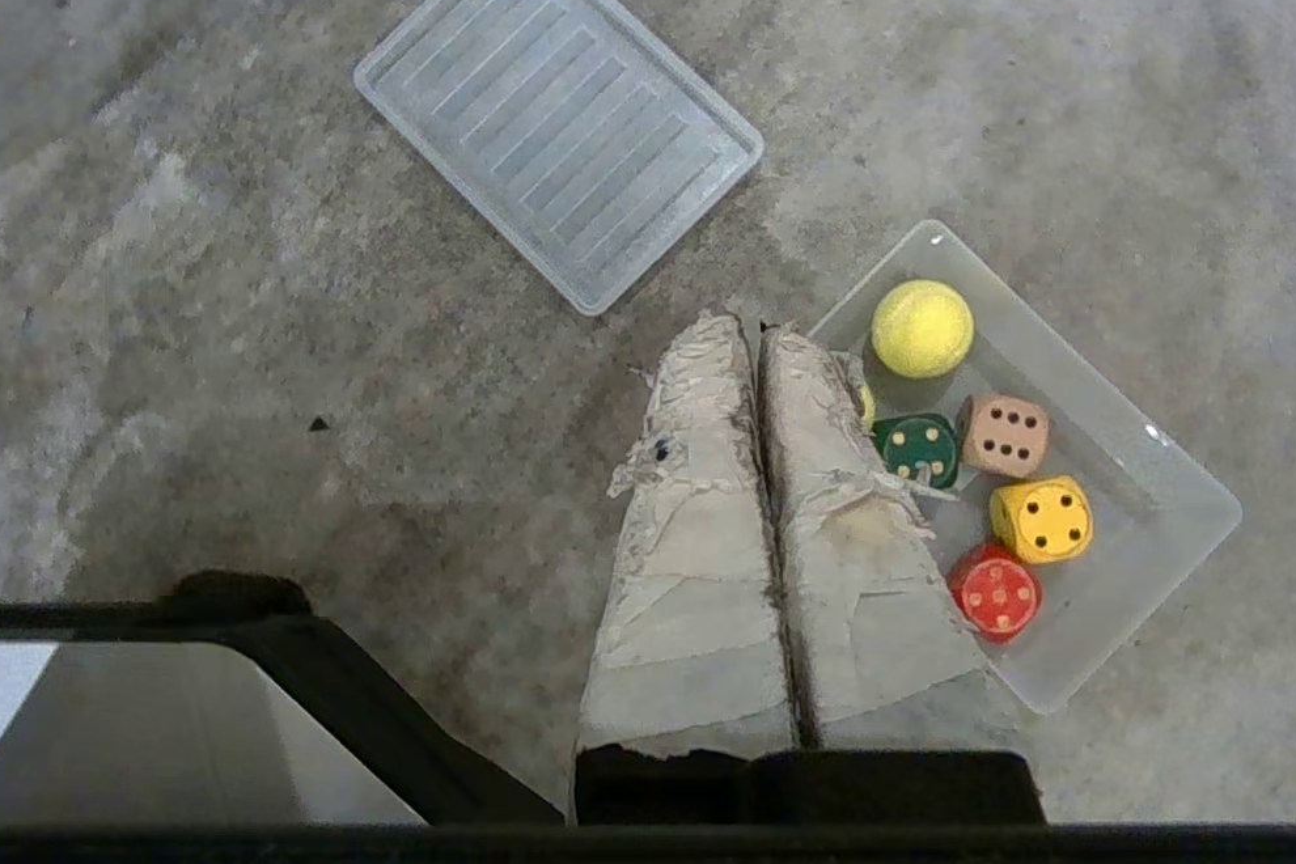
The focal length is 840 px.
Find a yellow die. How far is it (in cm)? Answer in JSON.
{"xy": [1038, 509], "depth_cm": 52.4}
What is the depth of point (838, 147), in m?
0.613
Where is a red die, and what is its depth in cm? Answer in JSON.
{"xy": [992, 584], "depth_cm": 52.2}
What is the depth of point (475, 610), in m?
0.594
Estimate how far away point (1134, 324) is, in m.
0.586
